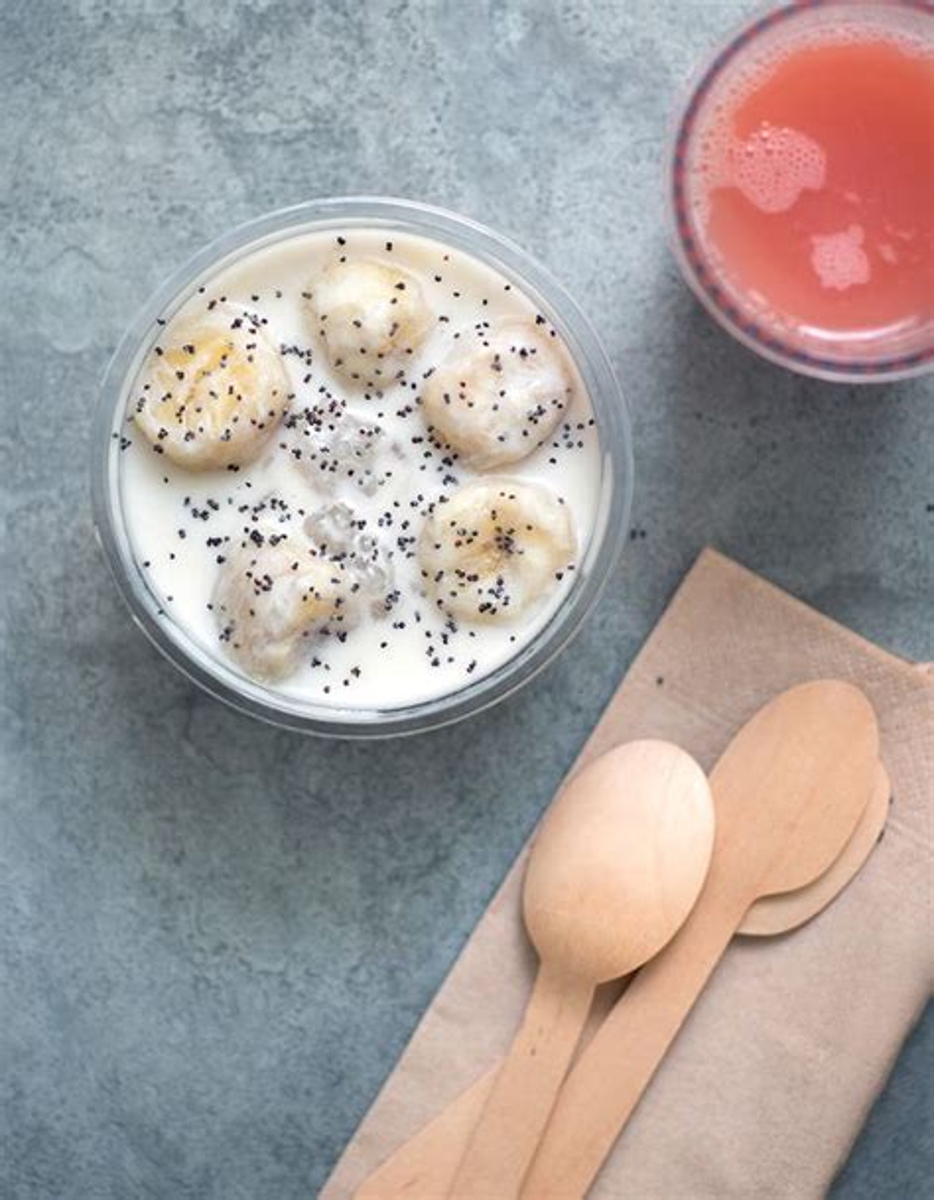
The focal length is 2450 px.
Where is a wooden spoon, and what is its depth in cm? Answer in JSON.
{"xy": [832, 877], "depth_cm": 45.3}
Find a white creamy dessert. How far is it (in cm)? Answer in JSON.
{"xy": [361, 467], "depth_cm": 43.2}
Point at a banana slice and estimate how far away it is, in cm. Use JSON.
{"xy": [213, 391], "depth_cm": 42.6}
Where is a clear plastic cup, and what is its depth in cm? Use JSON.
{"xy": [582, 359], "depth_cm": 43.8}
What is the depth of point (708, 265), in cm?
42.7
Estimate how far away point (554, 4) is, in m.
0.456
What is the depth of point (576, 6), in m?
0.456
